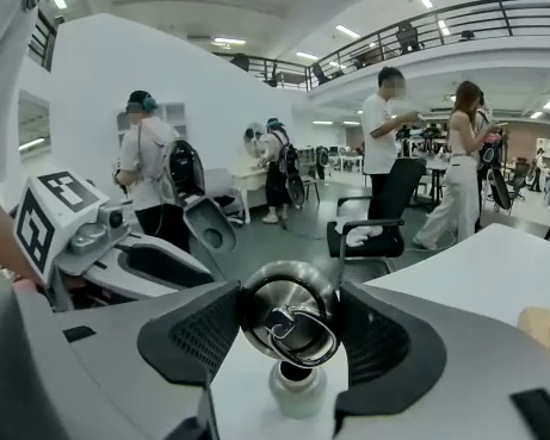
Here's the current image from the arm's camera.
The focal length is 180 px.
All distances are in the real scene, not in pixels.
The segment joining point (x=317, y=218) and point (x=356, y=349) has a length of 2.8 m.
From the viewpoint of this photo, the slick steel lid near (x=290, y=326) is 0.1 m away.
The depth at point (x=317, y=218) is 2.8 m.
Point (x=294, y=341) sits 0.1 m from the camera.
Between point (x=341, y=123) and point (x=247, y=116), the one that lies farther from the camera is point (x=341, y=123).
